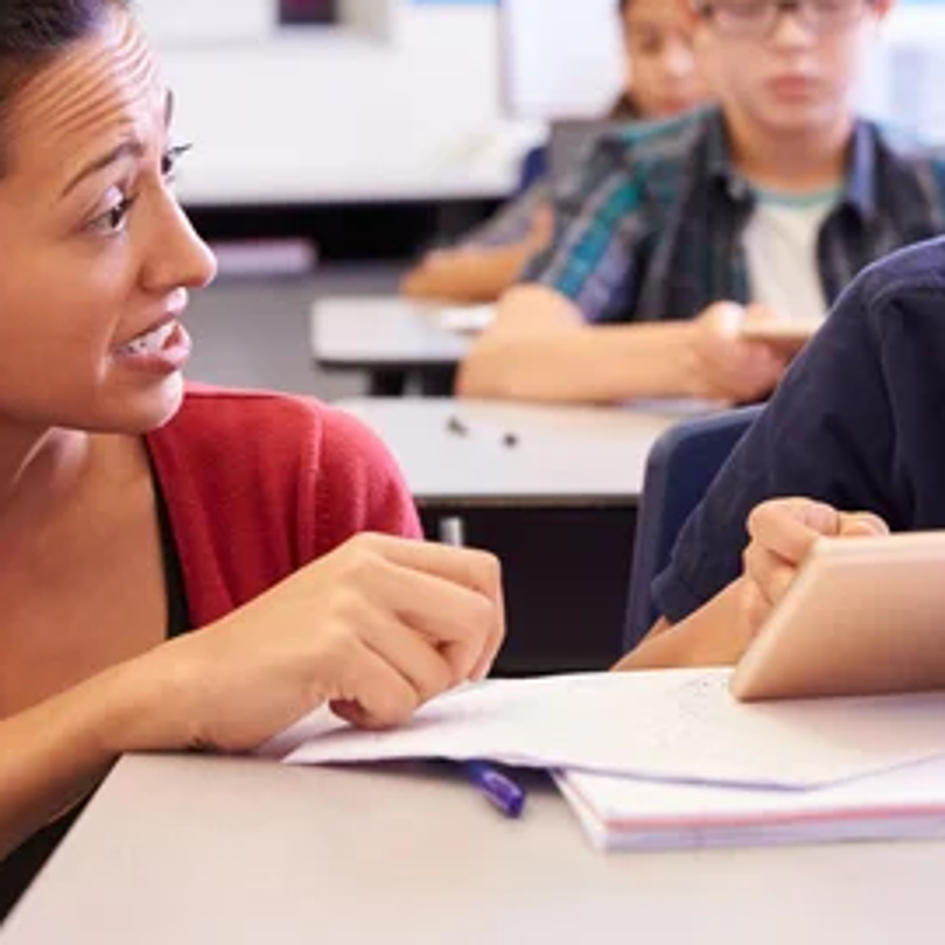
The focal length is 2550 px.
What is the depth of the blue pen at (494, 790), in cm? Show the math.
Edge pixels: (468, 762), (521, 815)
Actual span across the line of sight ~ 3.3 cm
Span in pixels = sqrt((521 - 468)**2 + (815 - 762)**2) = 75 px
Distance from the camera = focal length * actual span / span in pixels = 2550 * 3.3 / 75 = 112.2 cm
